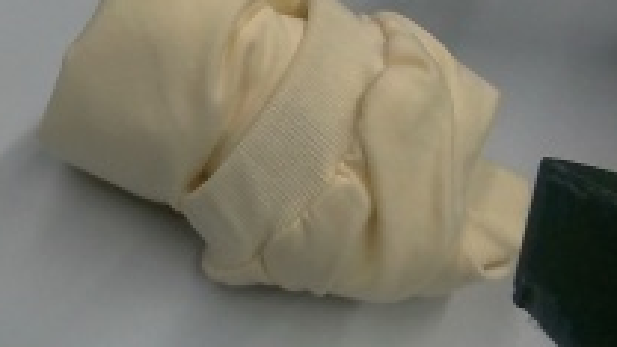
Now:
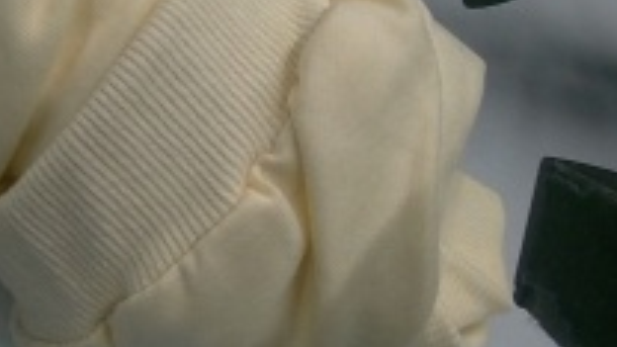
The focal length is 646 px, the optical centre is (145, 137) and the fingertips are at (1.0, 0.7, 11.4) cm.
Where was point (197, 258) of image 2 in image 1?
[310, 213]
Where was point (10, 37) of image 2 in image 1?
[206, 100]
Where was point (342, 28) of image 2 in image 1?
[388, 83]
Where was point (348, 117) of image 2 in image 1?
[392, 134]
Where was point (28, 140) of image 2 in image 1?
[215, 154]
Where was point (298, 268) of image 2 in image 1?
[368, 218]
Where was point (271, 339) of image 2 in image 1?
[354, 261]
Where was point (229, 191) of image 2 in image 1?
[326, 176]
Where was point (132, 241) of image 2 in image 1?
[273, 205]
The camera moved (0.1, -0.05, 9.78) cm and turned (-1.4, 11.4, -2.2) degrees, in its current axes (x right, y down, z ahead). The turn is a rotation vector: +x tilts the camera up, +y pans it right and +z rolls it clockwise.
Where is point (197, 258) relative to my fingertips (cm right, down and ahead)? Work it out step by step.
Same point in image 1: (310, 213)
Lens distortion: small
Without the rotation = (310, 213) rotated by (1.4, -11.4, 2.2) degrees = (175, 199)
Disparity in y = 199 - 258 = -59 px
Pixels from centre = 199 - 137 = 62 px
Depth = (focal length · move down - pixels from centre · move ahead) / disparity = (646 · (-0.05) - 62 · 9.78) / (-59) = (-32.3 - 606.36) / (-59) = -638.66 / (-59) = 10.8 cm
Right of the camera = (x - centre x) · depth / focal length = (197 - 145) · 10.8 / 646 = 0.9 cm
Down from the camera = (y - centre y) · depth / focal length = (258 - 137) · 10.8 / 646 = 2.0 cm
Offset = (right, down, depth) - fingertips = (0.9, 2.0, 10.8) - (1.0, 0.7, 11.4) = (-0.1, 1.3, -0.6) cm
Would closing now pinch that exact spot? maybe
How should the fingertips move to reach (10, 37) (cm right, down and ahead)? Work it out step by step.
Same point in image 1: (206, 100)
Lens distortion: small
Without the rotation = (206, 100) rotated by (1.4, -11.4, 2.2) degrees = (79, 84)
Disparity in x = 79 - 10 = 69 px
Pixels from centre = 79 - 145 = -66 px
Depth = (focal length · move right - pixels from centre · move ahead) / disparity = (646 · 0.1 - (-66) · 9.78) / 69 = (64.6 - (-645.48)) / 69 = 710.08 / 69 = 10.3 cm
Right of the camera = (x - centre x) · depth / focal length = (10 - 145) · 10.3 / 646 = -2.2 cm
Down from the camera = (y - centre y) · depth / focal length = (37 - 137) · 10.3 / 646 = -1.6 cm
Offset = (right, down, depth) - fingertips = (-2.2, -1.6, 10.3) - (1.0, 0.7, 11.4) = (-3.2, -2.3, -1.1) cm
Would closing now pinch that exact spot? no
